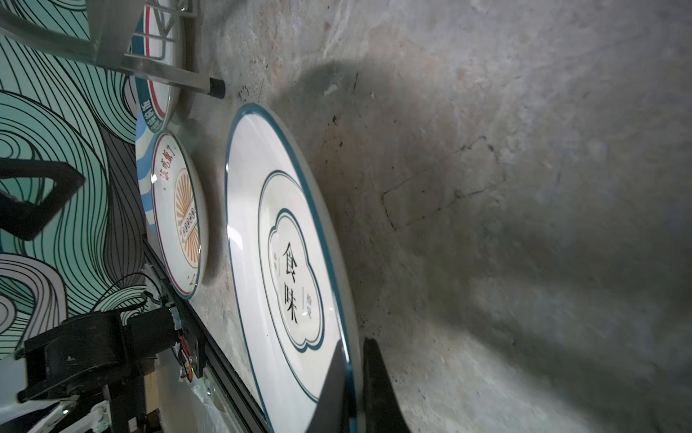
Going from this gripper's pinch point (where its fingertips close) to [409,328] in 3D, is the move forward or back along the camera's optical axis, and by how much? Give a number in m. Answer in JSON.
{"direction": "forward", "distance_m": 0.029}

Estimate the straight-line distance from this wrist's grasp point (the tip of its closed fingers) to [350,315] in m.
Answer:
0.03

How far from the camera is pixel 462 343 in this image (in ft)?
0.35

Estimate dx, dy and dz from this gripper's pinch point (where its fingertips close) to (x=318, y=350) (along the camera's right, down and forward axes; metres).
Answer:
(-0.021, 0.024, 0.046)

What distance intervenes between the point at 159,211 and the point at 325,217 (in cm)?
42.1

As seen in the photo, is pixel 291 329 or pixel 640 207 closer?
pixel 640 207

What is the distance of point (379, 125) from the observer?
0.12 meters

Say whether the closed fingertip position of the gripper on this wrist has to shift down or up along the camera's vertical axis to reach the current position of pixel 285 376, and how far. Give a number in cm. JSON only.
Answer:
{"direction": "down", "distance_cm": 5.8}

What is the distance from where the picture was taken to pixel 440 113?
10.2 cm

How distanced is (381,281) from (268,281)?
3.73 inches

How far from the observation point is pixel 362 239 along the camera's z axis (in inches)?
5.42

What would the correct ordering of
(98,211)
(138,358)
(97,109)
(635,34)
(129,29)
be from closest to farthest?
(635,34) → (129,29) → (138,358) → (97,109) → (98,211)

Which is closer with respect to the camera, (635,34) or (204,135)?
(635,34)

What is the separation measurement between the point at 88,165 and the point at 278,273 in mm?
616

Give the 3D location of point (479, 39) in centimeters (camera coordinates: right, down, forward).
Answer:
(4.6, -6.1, 9.1)

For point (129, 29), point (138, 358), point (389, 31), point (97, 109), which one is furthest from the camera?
point (97, 109)

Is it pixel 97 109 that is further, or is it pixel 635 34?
pixel 97 109

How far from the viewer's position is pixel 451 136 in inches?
3.97

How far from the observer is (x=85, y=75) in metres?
0.47

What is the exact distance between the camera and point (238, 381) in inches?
10.95

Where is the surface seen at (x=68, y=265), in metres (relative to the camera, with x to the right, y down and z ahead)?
(-0.608, 0.102, 0.513)

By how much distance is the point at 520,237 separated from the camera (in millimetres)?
89

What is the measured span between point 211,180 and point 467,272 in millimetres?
277

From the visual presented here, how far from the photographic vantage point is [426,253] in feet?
0.37

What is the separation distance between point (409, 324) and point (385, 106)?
10.2cm

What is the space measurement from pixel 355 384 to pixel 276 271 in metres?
0.11

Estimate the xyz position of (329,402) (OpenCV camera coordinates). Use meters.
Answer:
(-0.007, 0.047, 0.064)
